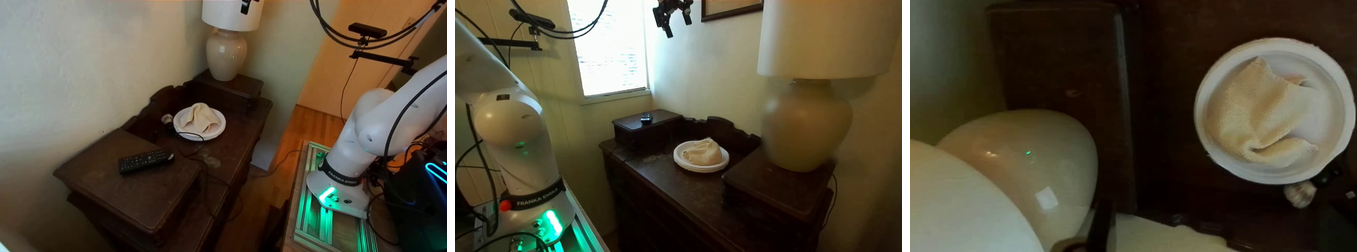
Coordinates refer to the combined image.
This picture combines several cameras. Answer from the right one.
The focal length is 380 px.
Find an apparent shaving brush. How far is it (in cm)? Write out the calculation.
Location: (1300, 193)
Endpoints: (1286, 198), (1316, 191)
Size in pixels = √((1316 - 1286)² + (198 - 191)²) = 31 px
Actual size ≈ 5.3 cm
Depth = focal length · actual size / size in pixels = 380 · 5.3 / 31 = 65.0 cm
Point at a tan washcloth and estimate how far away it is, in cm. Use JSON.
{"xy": [1265, 115], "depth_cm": 62.0}
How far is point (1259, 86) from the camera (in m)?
0.609
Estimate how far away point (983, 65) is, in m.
0.799
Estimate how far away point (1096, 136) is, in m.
0.658
